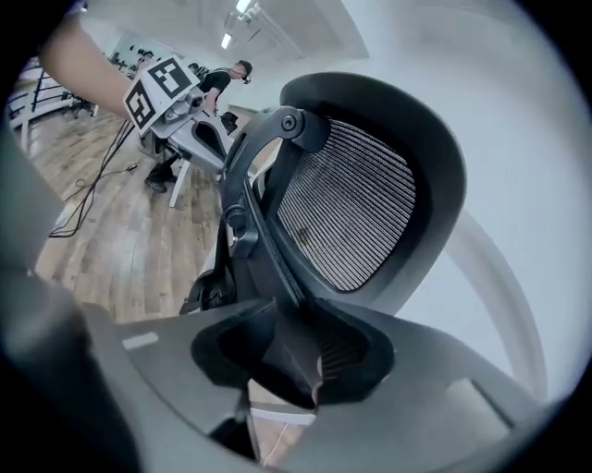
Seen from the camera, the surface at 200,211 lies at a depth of 1.55 m.
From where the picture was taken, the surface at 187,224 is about 1.27 m away.
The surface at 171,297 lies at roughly 0.74 m from the camera.
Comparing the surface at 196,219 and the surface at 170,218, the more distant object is the surface at 196,219.
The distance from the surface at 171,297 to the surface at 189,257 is 0.41 m.
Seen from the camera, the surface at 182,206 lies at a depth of 1.37 m.
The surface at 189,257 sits 1.06 m from the camera.
